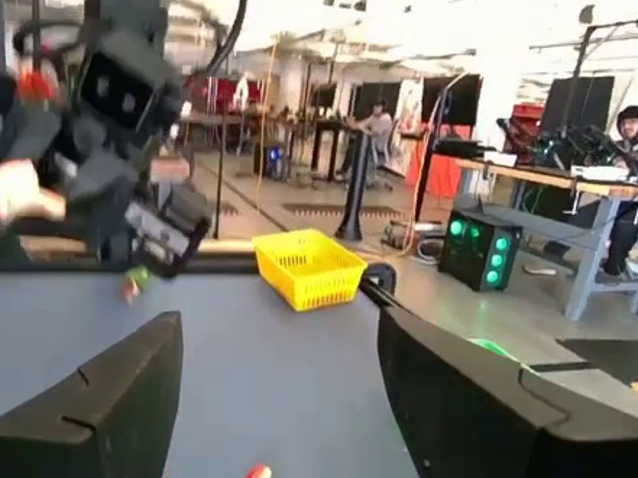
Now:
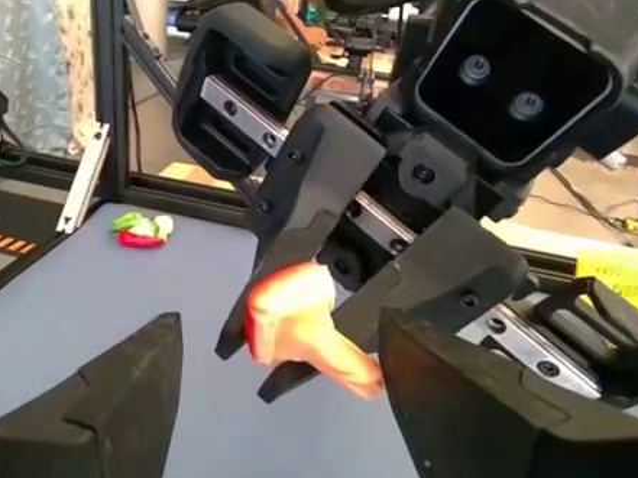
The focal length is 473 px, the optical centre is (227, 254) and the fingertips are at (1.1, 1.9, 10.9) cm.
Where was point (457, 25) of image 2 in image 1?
[89, 63]
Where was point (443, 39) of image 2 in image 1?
[85, 69]
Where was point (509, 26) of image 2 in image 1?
[110, 65]
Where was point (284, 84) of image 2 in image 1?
[0, 87]
